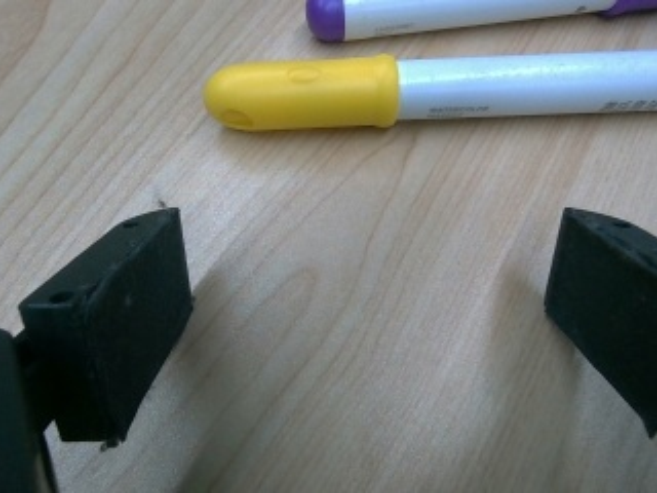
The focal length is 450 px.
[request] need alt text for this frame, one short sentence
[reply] Two capped markers lie on a wood-grain surface beyond a pair of open black gripper jaws.
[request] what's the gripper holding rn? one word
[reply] Nothing
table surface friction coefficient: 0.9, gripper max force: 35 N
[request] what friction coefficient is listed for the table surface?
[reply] 0.9
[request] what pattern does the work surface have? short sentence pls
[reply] It has a light wood-grain pattern with curving lines.
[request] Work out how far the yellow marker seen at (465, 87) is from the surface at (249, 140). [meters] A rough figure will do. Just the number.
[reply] 0.06
